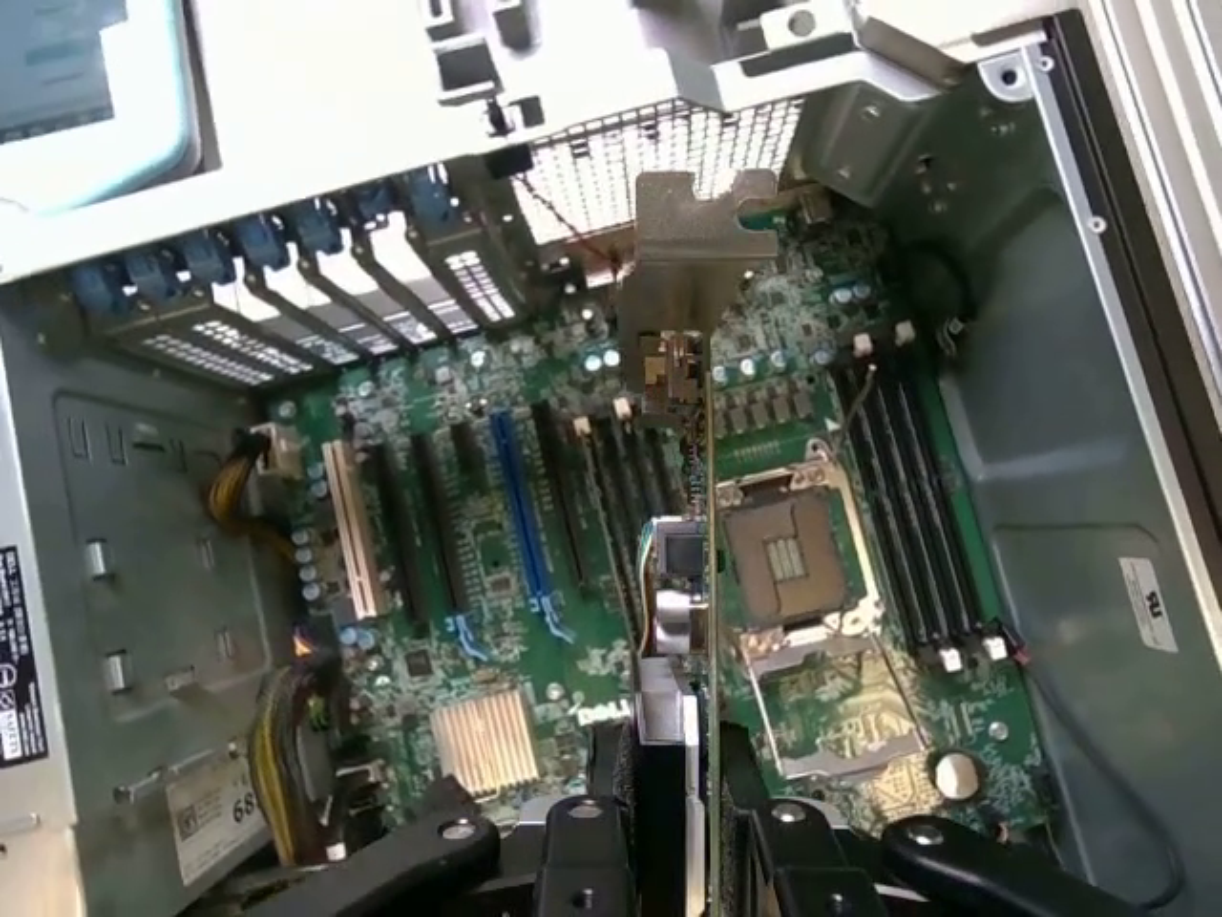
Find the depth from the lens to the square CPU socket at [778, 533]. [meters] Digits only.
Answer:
0.354
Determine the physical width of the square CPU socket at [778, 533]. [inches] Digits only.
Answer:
1.9
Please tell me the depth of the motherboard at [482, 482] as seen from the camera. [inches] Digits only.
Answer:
14.5
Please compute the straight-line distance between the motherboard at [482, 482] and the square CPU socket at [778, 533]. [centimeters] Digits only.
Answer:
14.5
